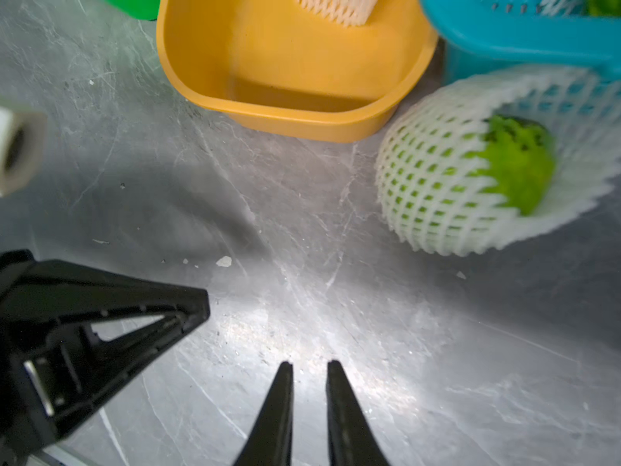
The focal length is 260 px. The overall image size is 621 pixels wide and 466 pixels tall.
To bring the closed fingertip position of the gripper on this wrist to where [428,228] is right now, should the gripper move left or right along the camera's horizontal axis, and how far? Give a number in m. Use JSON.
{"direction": "right", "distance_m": 0.063}

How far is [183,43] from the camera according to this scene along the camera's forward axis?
16.2cm

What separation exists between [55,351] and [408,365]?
195 mm

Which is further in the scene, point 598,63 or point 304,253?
point 304,253

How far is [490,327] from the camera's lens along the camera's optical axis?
179 millimetres

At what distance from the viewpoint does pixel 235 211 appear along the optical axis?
0.697 ft

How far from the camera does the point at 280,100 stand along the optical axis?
205mm

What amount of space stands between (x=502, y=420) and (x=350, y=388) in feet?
0.54

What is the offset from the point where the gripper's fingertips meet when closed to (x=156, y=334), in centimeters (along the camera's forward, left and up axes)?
(4.0, 7.9, -0.1)

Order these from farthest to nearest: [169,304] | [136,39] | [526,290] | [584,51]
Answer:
[136,39] → [526,290] → [169,304] → [584,51]

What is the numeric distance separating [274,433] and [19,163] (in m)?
0.13

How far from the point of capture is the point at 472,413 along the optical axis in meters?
0.18

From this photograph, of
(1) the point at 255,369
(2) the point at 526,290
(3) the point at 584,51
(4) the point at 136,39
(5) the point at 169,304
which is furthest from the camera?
(4) the point at 136,39

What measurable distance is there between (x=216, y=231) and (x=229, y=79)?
0.379ft

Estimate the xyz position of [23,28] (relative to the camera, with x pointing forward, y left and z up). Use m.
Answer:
(0.261, 0.303, 0.201)

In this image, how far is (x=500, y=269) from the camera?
17.9cm

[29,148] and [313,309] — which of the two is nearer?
[29,148]

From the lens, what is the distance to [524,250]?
177 millimetres

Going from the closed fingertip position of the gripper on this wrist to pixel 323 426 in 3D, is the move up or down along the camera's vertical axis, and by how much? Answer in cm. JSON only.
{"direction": "down", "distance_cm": 8.4}

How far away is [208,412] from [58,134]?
0.933 ft

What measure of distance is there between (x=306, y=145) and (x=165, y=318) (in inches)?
5.77

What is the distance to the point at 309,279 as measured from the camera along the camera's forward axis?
0.20m

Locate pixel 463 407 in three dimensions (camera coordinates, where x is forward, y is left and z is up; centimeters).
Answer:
(18.0, -10.2, -10.9)

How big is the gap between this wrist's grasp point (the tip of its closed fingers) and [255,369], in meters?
0.13

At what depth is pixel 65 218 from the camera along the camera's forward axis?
243mm

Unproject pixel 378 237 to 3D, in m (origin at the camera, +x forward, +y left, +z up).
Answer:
(0.193, -0.049, -0.002)

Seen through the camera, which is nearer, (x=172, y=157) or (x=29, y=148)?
(x=29, y=148)
